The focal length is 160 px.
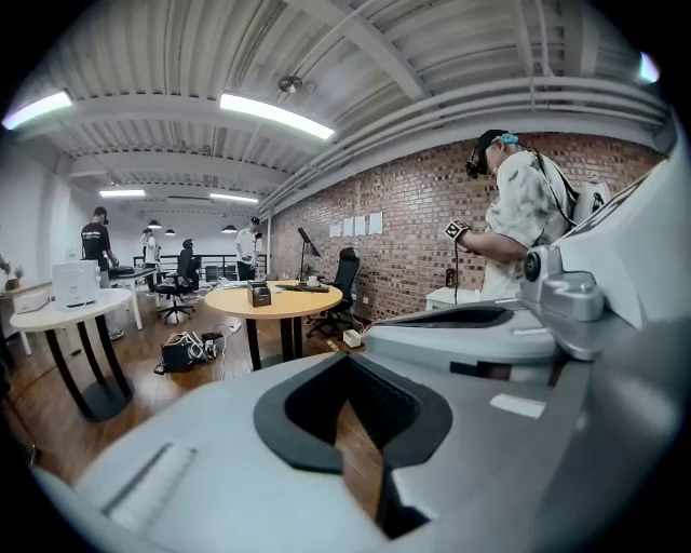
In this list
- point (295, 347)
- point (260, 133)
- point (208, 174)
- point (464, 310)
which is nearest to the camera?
point (464, 310)

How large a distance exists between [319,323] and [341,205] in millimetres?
2036

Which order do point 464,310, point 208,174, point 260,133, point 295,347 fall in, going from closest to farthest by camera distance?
1. point 464,310
2. point 295,347
3. point 260,133
4. point 208,174

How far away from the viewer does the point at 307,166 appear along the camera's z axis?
2609 millimetres

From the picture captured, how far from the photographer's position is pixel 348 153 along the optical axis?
7.234 feet

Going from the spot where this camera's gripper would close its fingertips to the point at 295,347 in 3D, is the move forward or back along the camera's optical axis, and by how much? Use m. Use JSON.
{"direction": "forward", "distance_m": 1.399}

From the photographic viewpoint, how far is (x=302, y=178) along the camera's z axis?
10.238 ft

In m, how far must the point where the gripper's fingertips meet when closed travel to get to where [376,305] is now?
2.319

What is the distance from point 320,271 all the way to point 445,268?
236.9cm

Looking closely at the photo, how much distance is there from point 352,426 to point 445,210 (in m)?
2.164

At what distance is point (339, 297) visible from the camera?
3.706 feet

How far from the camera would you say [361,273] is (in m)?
2.532

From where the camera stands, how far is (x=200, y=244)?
13.389 ft

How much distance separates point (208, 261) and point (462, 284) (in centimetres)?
595.0

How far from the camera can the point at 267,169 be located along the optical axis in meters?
3.196

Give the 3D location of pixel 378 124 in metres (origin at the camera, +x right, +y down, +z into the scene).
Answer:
(0.407, -1.832, 1.552)

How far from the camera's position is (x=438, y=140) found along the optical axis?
1.497 m

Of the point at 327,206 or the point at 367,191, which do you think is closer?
the point at 367,191

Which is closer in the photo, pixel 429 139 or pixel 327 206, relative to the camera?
pixel 429 139

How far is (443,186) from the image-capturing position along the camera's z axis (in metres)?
1.563

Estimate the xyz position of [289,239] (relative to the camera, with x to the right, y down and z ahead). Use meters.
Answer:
(-1.547, -0.994, 4.387)

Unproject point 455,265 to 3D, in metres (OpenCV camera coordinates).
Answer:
(1.180, -0.101, 1.556)

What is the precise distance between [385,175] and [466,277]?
172.6 cm

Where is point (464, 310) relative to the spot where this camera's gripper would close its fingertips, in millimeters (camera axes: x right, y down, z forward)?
(79, -27, -9)

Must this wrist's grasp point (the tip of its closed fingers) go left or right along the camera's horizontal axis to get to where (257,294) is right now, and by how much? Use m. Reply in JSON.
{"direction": "left", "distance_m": 0.483}

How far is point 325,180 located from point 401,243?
2.220 meters

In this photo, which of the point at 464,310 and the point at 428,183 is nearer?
the point at 464,310
